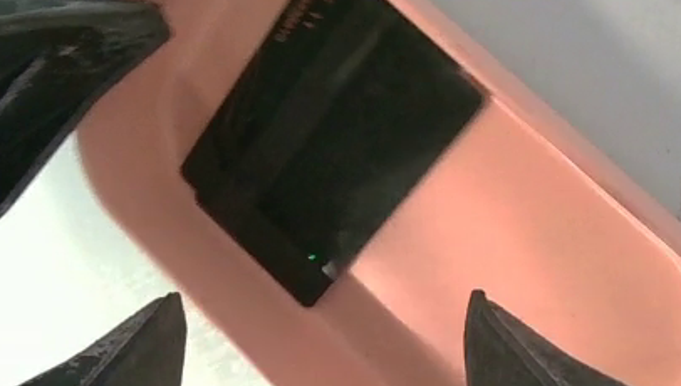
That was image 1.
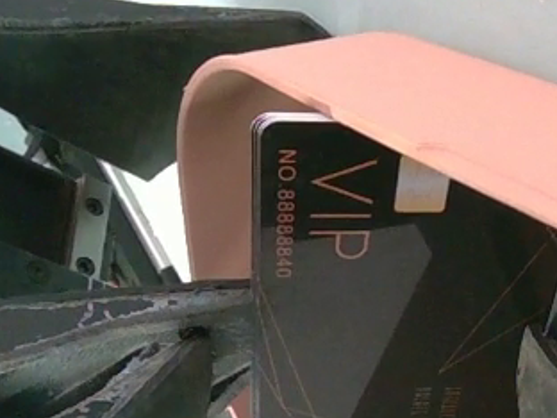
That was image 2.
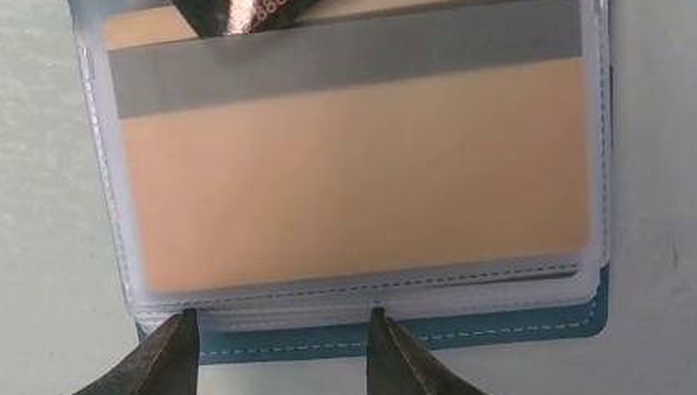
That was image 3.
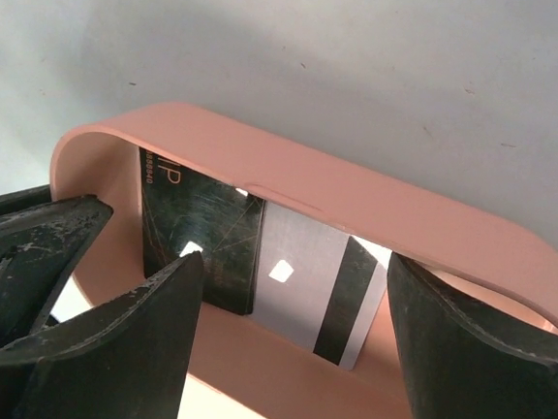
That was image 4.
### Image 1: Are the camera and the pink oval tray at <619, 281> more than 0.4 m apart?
no

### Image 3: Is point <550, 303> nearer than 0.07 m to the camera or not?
no

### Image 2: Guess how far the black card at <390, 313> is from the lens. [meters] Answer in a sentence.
The z-distance from the camera to the black card at <390, 313> is 0.139 m.

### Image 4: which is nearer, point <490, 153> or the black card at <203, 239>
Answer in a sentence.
Looking at point <490, 153> and the black card at <203, 239>, the camera sits closer to point <490, 153>.

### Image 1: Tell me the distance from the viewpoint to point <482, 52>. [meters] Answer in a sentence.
Relative to the camera, point <482, 52> sits at a depth of 0.198 m.

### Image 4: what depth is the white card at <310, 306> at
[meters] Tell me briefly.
The depth of the white card at <310, 306> is 0.179 m.

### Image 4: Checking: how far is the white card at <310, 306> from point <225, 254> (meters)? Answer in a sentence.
Point <225, 254> lies at a distance from the white card at <310, 306> of about 0.043 m.

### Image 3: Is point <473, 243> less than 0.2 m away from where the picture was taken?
yes

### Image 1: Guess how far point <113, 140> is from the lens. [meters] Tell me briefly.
The range from the camera to point <113, 140> is 0.219 m.

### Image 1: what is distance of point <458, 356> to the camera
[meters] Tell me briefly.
The camera is separated from point <458, 356> by 0.216 m.

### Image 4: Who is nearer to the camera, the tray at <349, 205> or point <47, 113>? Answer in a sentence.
Measured from the camera, the closer of the tray at <349, 205> and point <47, 113> is the tray at <349, 205>.

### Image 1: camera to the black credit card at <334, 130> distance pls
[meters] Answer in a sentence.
As far as I can tell, the black credit card at <334, 130> is 0.219 m from the camera.

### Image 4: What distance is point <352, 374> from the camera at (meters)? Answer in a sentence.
The estimated depth of point <352, 374> from the camera is 0.183 m.

